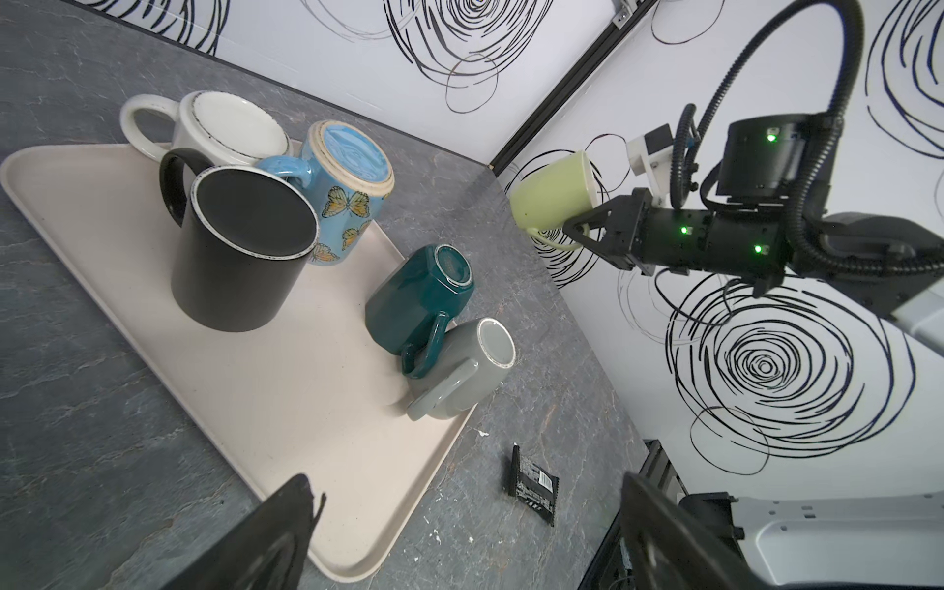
When the beige rectangular tray at (293,392) is moved to the glossy grey ceramic mug at (470,369), does it go right or left in the photo?

Right.

Compared to the teal mug at (427,289), does the black mug at (247,220) lie to the left or the right in this wrist-camera image?

Left.

Which horizontal direction in the frame should the gripper slide to get away from the butterfly mug at (342,170)?

Right.

Hey, can you tell me whether the green mug at (555,195) is closer to the camera or farther from it than the black mug at (247,220)?

Farther.

Should the gripper move to the right or to the left in order to line up with the green mug at (555,195)?

Right.

Moving forward 400 millimetres, would the gripper's fingertips go farther than the butterfly mug at (342,170)?

Yes.

